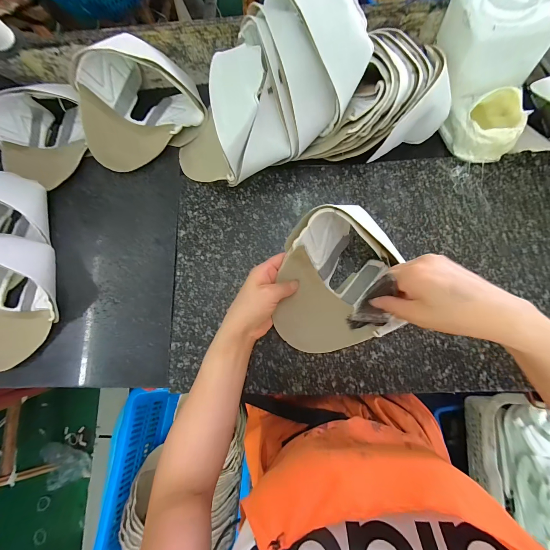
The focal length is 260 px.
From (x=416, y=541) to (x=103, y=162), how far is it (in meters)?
0.59

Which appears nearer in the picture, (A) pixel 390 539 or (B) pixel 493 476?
(A) pixel 390 539

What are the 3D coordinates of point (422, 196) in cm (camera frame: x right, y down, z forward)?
(22.7, -12.1, 40.3)

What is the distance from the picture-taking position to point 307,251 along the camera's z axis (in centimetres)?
34.6

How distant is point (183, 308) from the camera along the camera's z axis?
40.4cm

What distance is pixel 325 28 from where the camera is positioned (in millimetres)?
297

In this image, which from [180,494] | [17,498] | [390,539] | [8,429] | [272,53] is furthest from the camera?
[17,498]

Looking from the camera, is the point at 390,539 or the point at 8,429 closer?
the point at 390,539

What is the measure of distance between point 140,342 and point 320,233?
316mm

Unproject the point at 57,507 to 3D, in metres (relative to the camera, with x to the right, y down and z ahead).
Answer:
(-0.880, 0.941, 1.057)

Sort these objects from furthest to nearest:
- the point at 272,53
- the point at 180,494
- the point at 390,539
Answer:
1. the point at 272,53
2. the point at 180,494
3. the point at 390,539

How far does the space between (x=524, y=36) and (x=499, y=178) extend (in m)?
0.17

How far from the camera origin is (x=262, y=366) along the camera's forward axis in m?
0.38

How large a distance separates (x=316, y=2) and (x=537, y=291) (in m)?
0.46

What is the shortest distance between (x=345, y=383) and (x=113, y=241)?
42.6 centimetres

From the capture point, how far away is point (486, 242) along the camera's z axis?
0.38 metres

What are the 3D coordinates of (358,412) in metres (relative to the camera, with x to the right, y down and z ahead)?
(0.125, 0.206, 0.392)

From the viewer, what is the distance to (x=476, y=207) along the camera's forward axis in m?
0.39

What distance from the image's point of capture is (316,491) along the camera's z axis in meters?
0.19

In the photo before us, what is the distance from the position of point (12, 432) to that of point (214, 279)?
117.0 cm

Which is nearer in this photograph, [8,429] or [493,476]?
[493,476]

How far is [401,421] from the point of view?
0.38 m

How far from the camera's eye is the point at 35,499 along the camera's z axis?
1.06 m
